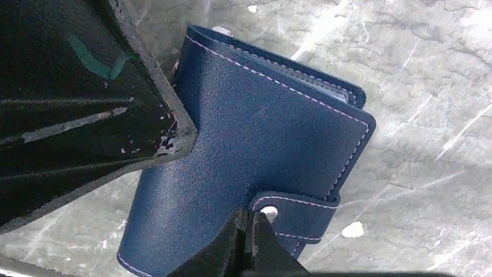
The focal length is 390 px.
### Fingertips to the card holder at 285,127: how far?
Around 3.8 centimeters

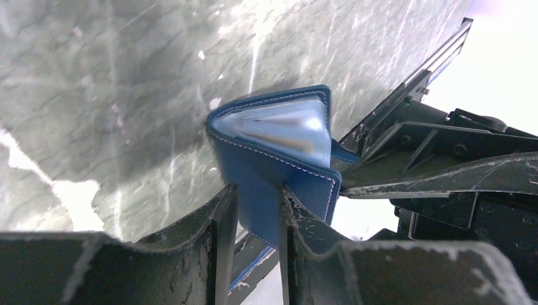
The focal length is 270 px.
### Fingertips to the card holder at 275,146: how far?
Around 2.4 centimeters

